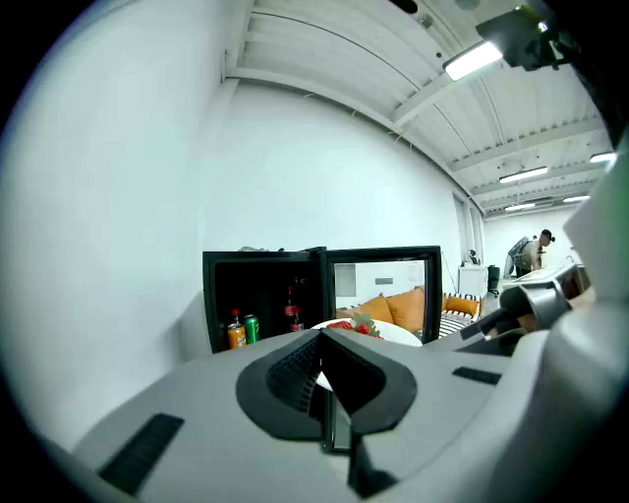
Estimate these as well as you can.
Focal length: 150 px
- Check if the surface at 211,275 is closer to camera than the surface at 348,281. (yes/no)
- yes
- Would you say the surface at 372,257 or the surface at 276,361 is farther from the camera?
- the surface at 372,257
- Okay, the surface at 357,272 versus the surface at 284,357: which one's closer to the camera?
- the surface at 284,357
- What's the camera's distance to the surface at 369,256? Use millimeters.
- 428 mm
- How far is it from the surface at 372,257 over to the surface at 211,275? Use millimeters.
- 477 mm
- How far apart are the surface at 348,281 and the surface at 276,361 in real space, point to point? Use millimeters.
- 430 mm
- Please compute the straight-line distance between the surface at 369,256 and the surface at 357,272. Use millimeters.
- 68 mm
